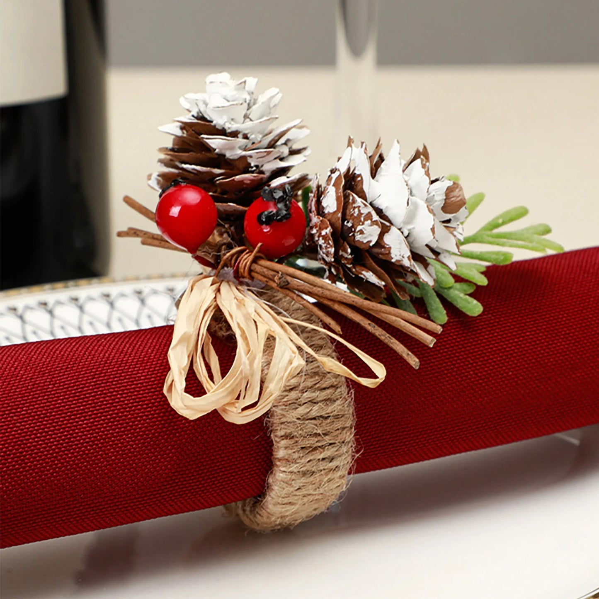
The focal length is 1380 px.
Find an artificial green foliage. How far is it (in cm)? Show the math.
Pixel: (477, 269)
Opposite edges: (396, 302), (527, 212)
Size in the image = sqrt((527 - 396)**2 + (302 - 212)**2) = 159 px
Actual size ~ 3.2 cm
Depth = focal length * actual size / size in the image = 1380 * 3.2 / 159 = 27.8 cm
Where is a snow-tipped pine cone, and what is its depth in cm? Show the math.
Pixel: (231, 142)
Opposite edges: (159, 149), (306, 147)
Size in the image = sqrt((306 - 159)**2 + (149 - 147)**2) = 147 px
Actual size ~ 2.8 cm
Depth = focal length * actual size / size in the image = 1380 * 2.8 / 147 = 26.3 cm
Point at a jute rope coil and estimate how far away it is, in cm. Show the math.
Pixel: (304, 437)
Opposite edges: (291, 526), (314, 316)
Size in the image = sqrt((314 - 291)**2 + (526 - 316)**2) = 211 px
Actual size ~ 3.9 cm
Depth = focal length * actual size / size in the image = 1380 * 3.9 / 211 = 25.5 cm
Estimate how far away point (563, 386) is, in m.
0.280
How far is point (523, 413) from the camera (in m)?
0.278
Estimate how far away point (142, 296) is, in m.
0.351
